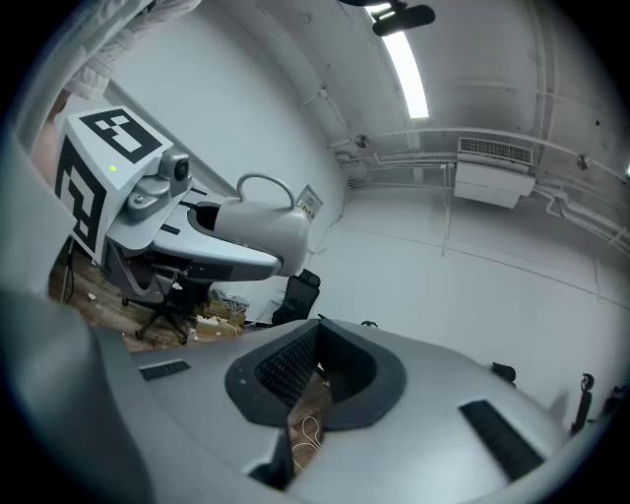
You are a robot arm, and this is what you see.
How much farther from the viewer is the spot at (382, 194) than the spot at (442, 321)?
~3.8 feet.
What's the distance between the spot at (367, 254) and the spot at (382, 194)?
~3.7 feet.
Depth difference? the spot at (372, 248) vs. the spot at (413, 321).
~2.2 feet.
